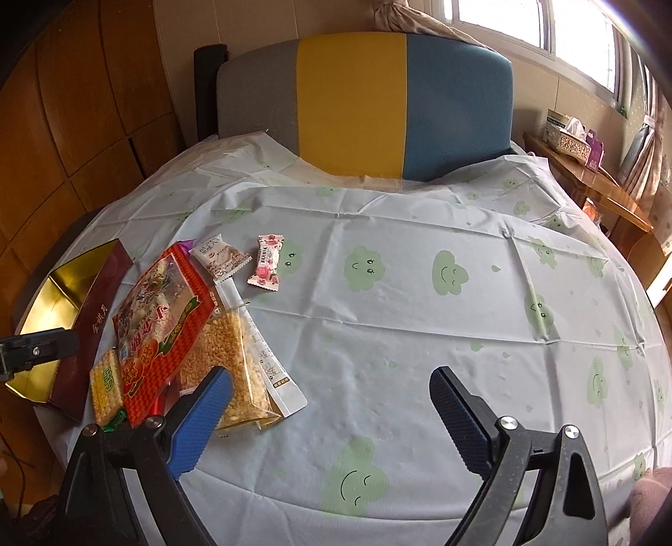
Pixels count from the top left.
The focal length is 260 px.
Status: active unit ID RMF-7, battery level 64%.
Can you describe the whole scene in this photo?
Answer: A two-jawed gripper reaches over a bed covered with a pale sheet printed with smiling green shapes. Several packaged snacks lie in a pile on the left beside an open box with a shiny gold interior. Behind them are a multicoloured headboard, a bright window and a small wooden table holding a tissue box.
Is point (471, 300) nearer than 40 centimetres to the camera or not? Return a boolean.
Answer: true
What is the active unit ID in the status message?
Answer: RMF-7
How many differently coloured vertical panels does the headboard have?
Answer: Three panels
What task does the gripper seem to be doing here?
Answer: Probably packing snacks into a box
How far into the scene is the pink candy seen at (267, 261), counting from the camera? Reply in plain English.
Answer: 28.1 centimetres, roughly.
